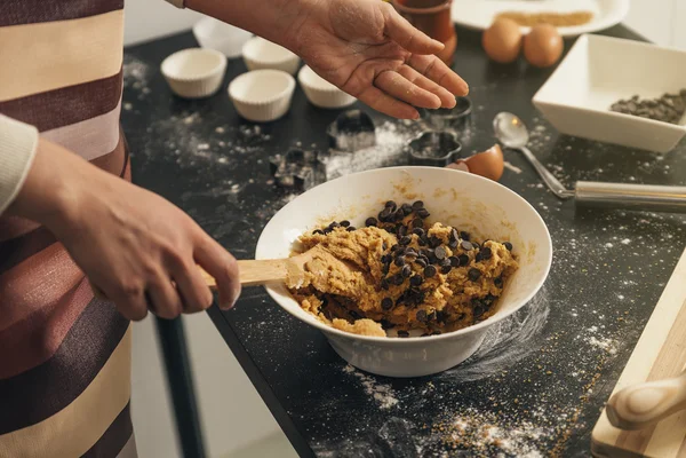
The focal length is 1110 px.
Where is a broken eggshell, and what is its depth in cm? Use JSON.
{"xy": [484, 163], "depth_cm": 104.1}
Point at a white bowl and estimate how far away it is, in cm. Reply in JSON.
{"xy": [443, 206], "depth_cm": 94.2}
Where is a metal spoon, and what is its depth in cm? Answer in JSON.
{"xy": [518, 142], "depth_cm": 111.5}
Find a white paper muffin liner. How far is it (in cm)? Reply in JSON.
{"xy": [194, 72], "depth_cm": 126.0}
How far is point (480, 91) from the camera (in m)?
1.22
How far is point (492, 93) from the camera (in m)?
1.21
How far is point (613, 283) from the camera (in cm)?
95.6
